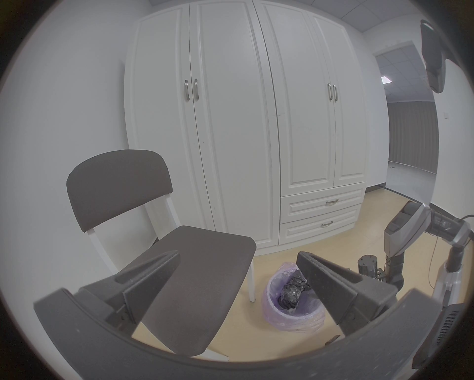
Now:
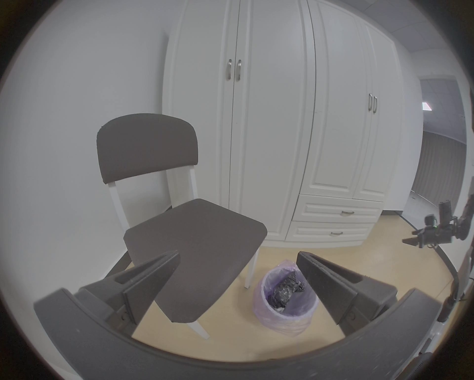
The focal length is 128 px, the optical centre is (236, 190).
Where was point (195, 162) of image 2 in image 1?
[170, 191]
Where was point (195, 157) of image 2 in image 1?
[169, 186]
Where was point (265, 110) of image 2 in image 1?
[228, 124]
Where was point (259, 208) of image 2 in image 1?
[245, 220]
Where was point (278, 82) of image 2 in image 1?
[236, 93]
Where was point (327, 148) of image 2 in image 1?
[297, 147]
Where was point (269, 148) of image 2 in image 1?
[240, 160]
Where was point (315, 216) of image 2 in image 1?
[302, 214]
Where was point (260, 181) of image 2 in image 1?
[239, 194]
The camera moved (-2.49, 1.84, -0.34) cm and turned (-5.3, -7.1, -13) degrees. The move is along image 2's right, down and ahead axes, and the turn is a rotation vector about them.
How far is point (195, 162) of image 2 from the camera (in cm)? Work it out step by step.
Match in image 1: (170, 191)
Lens distortion: too large to triangulate
Depth by eye ≈ 55.8 cm
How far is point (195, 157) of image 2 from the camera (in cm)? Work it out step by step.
Match in image 1: (169, 186)
Lens distortion: small
Without the rotation = (169, 186) rotated by (5.3, 7.1, 13) degrees = (191, 162)
Disparity in y = 162 − 157 = 5 px, too small to triangulate
Depth by eye ≈ 54.5 cm
